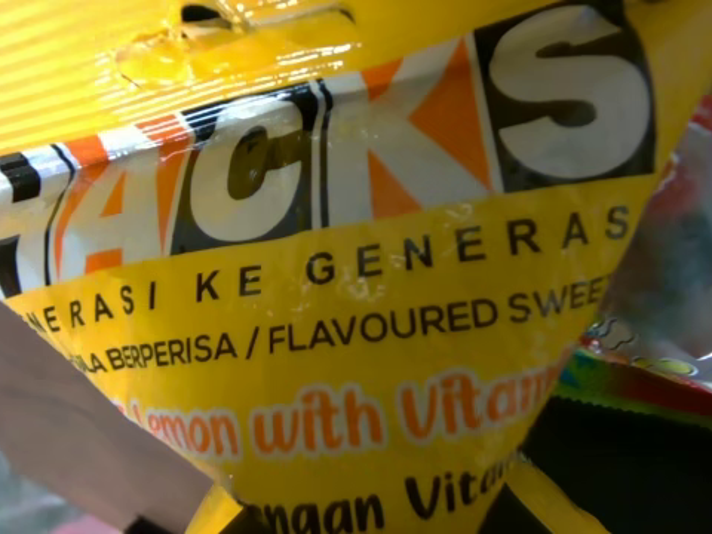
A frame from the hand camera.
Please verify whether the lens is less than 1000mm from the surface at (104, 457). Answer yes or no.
yes

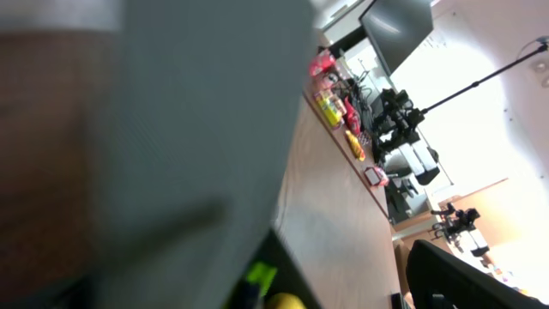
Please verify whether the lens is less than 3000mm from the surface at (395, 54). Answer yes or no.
yes

